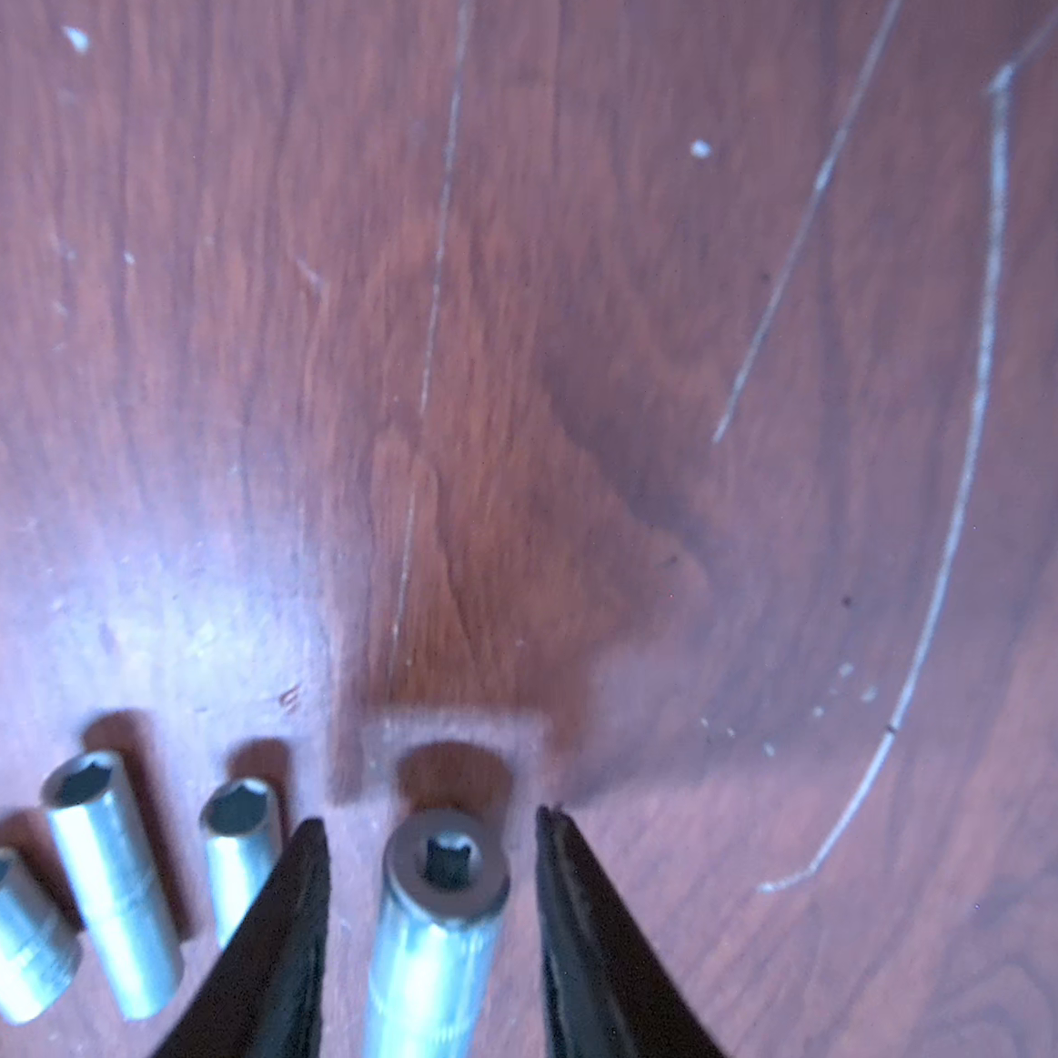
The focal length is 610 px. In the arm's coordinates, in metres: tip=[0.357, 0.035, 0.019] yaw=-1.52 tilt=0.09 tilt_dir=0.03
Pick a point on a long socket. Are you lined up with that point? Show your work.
Long socket: at (85, 795)
Going straight down, the gripper lands at: (448, 857)
Error right in the image ≈ -0.055 m
Error up in the image ≈ 0.010 m
Image right, in the arm's axes = (cos(yaw), sin(yaw)) = (cos(-1.52), sin(-1.52)) = (0.051, -0.999)
Image up, in the arm's axes = (-sin(yaw), cos(yaw)) = (0.999, 0.051)
Move = error right × image right + error up × image up = -0.055 × (0.051, -0.999) + 0.010 × (0.999, 0.051) = (0.007, 0.055) m
New position = tip + move = (0.357, 0.035) + (0.007, 0.055) = (0.364, 0.090) m
Distance to move = √(0.007² + 0.055²) = 0.055 m
Lined up (within 0.02 m)? 0.055 ≥ 0.02, so no
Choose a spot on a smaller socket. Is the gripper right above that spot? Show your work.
Smaller socket: at (0, 928)
Going straight down, the gripper lands at: (448, 857)
Error right in the image ≈ -0.073 m
Error up in the image ≈ -0.014 m
Image right, in the arm's axes = (cos(yaw), sin(yaw)) = (cos(-1.52), sin(-1.52)) = (0.051, -0.999)
Image up, in the arm's axes = (-sin(yaw), cos(yaw)) = (0.999, 0.051)
Move = error right × image right + error up × image up = -0.073 × (0.051, -0.999) + (-0.014) × (0.999, 0.051) = (-0.018, 0.072) m
New position = tip + move = (0.357, 0.035) + (-0.018, 0.072) = (0.339, 0.107) m
Distance to move = √((-0.018)² + 0.072²) = 0.074 m
Lined up (within 0.02 m)? 0.074 ≥ 0.02, so no
